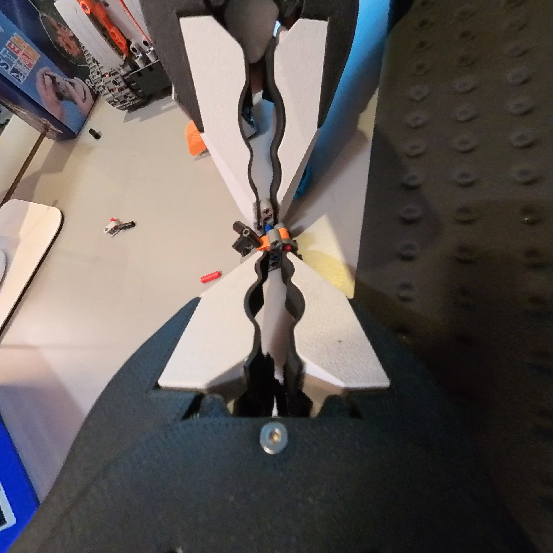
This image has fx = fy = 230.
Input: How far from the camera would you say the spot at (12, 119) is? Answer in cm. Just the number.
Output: 45.3
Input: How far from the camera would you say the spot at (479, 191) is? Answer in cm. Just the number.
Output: 11.7
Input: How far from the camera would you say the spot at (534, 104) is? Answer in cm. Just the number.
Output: 12.1
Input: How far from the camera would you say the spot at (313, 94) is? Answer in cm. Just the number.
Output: 11.8
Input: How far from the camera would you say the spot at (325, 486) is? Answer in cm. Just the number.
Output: 4.3
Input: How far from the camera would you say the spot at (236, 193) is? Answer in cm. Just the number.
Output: 14.3
